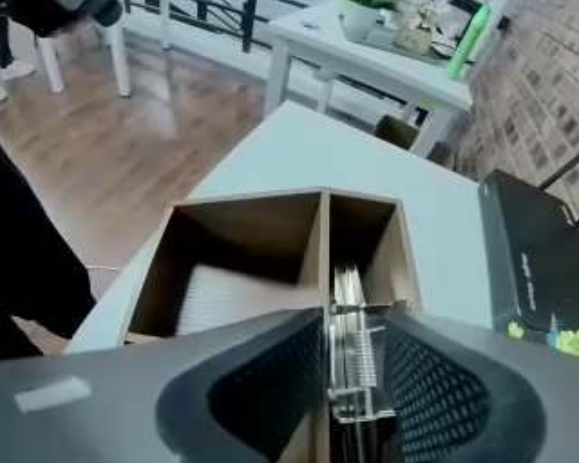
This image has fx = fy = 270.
1. Check whether the distance from the camera to the container seen at (x=227, y=217) exceeds 20 in.
no
2. Identify whichever of the surface at (x=536, y=127) and the surface at (x=370, y=151) lies farther from the camera. Answer in a sentence.
Measured from the camera, the farther of the surface at (x=536, y=127) and the surface at (x=370, y=151) is the surface at (x=536, y=127).
3. Quick one: depth of the surface at (x=368, y=91)? Tell me briefly.
The depth of the surface at (x=368, y=91) is 67.5 in.
